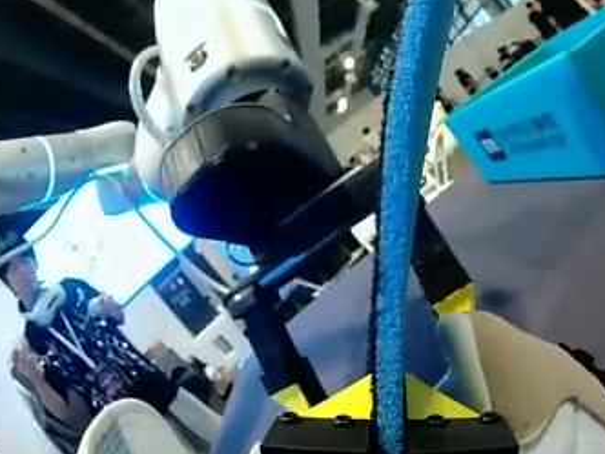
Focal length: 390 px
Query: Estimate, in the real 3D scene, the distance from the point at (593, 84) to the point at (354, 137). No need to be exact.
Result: around 6.7 m
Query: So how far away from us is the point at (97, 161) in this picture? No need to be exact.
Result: around 0.6 m
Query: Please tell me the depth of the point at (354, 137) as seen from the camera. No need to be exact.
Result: around 6.7 m
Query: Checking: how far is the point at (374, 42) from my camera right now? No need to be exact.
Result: around 6.8 m
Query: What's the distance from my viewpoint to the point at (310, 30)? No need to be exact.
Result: around 6.7 m
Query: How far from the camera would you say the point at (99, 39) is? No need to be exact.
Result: around 4.4 m
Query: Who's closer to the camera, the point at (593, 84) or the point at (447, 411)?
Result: the point at (447, 411)
